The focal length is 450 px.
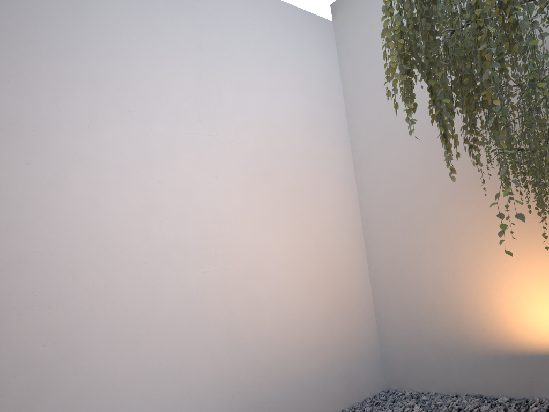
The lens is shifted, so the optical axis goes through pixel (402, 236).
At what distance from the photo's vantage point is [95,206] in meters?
2.36

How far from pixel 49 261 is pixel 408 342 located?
2.37 meters

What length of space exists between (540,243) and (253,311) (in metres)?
1.90

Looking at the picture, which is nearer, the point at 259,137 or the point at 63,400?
the point at 63,400

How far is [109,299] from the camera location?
2.35m

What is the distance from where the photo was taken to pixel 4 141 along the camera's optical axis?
212cm

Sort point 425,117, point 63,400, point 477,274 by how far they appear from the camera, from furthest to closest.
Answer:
point 425,117
point 477,274
point 63,400

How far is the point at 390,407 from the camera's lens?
3.26 m

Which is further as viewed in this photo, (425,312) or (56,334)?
(425,312)

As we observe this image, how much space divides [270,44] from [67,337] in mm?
2375

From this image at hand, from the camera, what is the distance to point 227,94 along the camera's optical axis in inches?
121

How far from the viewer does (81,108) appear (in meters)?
2.39

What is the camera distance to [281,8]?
11.7 ft

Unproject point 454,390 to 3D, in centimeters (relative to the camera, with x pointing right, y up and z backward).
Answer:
(41, -113, -331)

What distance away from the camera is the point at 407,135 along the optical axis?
138 inches

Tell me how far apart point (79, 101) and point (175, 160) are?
55 cm

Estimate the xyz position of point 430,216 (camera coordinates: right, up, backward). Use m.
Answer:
(0.22, 0.15, -3.39)

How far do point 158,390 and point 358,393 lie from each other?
59.4 inches

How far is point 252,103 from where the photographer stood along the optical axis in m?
3.21

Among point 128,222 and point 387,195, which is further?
point 387,195

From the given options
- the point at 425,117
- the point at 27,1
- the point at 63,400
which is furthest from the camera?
the point at 425,117

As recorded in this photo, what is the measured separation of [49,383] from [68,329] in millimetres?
252

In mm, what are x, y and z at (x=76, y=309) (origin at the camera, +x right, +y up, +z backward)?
(-1602, -362, -2231)
